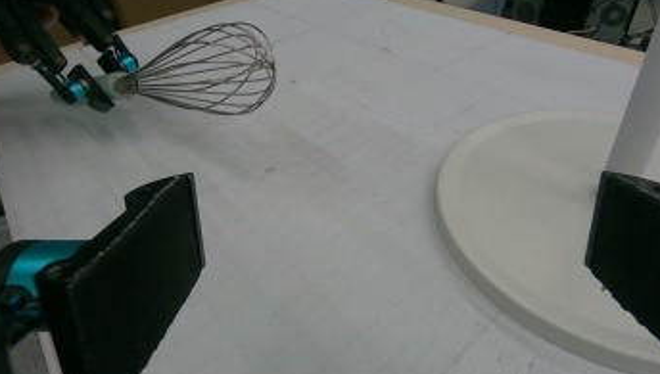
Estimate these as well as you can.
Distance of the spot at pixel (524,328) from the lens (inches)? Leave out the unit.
7.7
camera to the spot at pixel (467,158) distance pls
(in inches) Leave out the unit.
11.1
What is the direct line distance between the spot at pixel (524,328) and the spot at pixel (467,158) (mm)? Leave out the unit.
122
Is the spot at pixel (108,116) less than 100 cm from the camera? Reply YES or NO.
YES
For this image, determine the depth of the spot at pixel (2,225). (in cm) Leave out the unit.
125.9
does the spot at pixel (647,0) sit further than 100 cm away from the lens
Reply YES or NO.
YES
